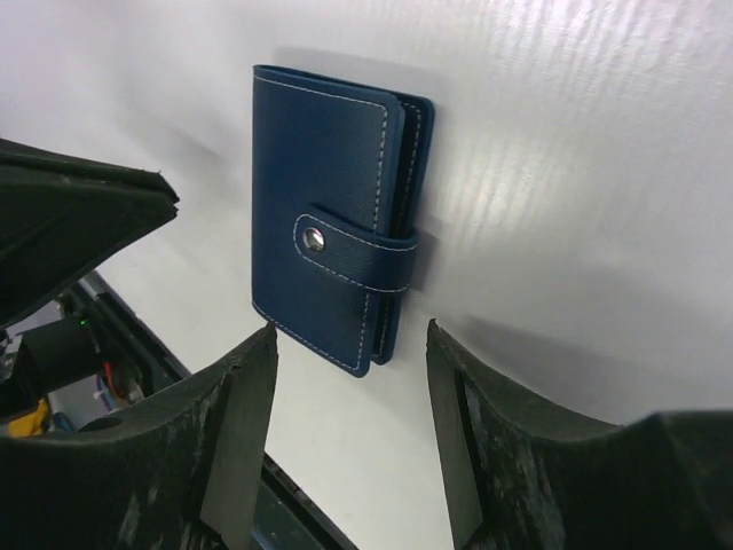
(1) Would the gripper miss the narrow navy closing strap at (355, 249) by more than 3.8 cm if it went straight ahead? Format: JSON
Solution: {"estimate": false}
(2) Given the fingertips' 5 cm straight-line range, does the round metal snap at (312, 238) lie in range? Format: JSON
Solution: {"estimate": true}
